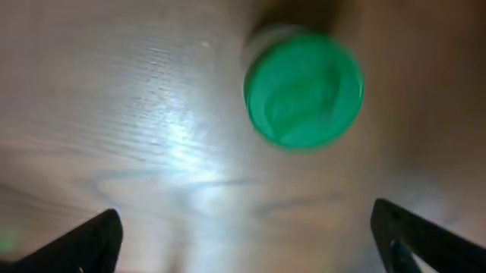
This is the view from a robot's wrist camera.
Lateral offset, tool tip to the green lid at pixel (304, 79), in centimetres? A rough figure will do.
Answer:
right 3
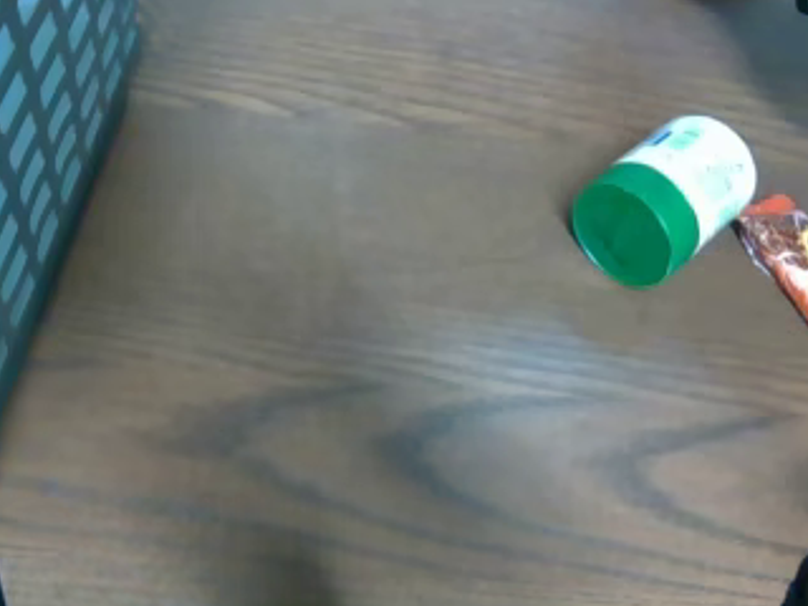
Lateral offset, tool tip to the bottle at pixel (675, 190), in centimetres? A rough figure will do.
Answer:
right 15
